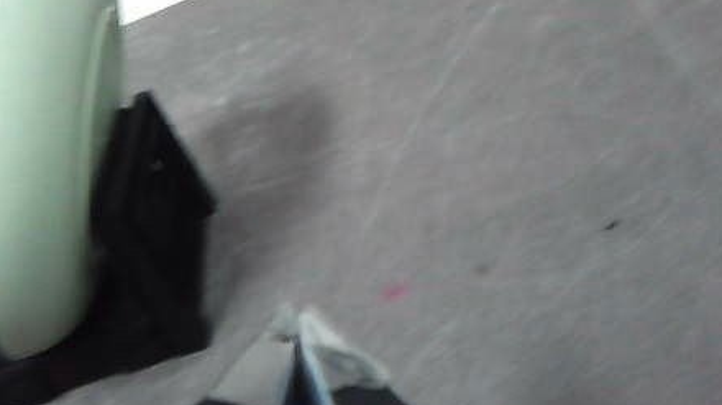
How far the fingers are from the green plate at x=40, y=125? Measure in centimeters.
Around 15.0 cm, I'd say.
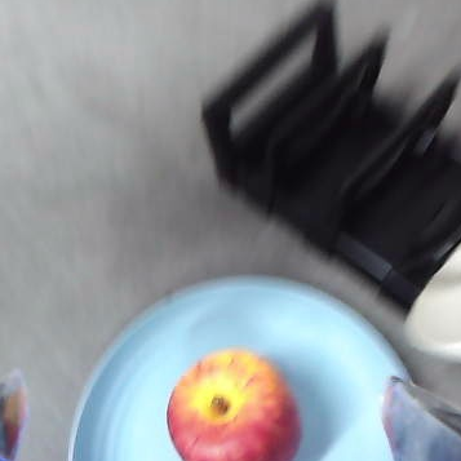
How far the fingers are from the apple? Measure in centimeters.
Around 16.2 cm, I'd say.
